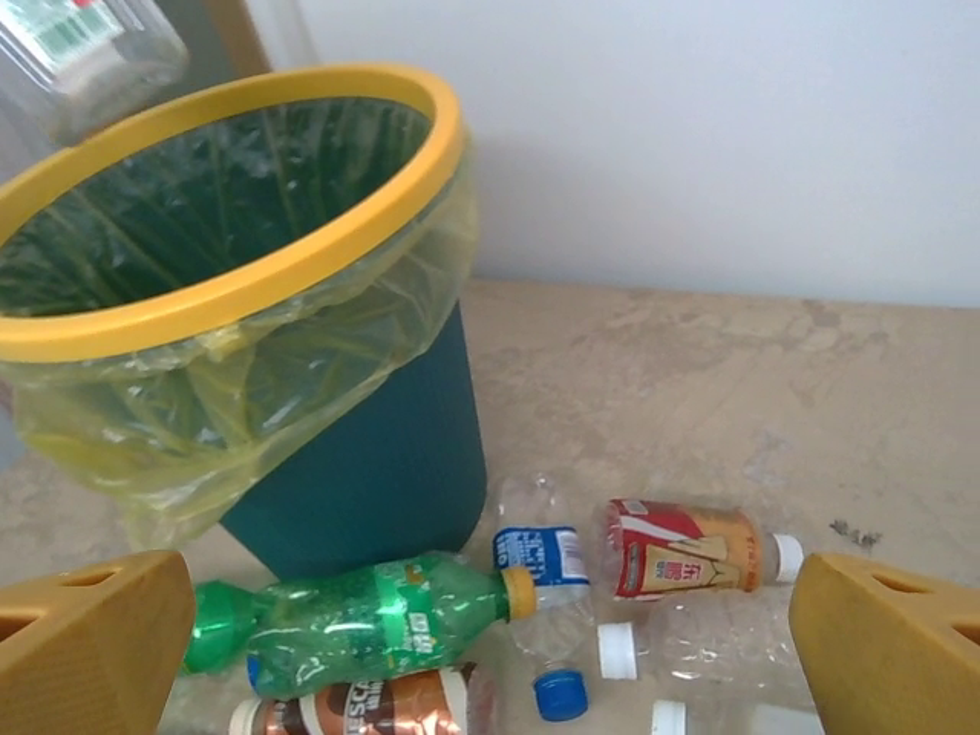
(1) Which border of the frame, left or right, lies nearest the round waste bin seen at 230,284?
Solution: left
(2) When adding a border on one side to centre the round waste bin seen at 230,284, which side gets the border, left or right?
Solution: left
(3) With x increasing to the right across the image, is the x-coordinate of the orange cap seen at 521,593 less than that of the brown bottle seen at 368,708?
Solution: no
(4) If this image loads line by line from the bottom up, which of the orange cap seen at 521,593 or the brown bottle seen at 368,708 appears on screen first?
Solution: the brown bottle
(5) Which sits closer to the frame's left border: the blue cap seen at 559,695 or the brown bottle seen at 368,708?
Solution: the brown bottle
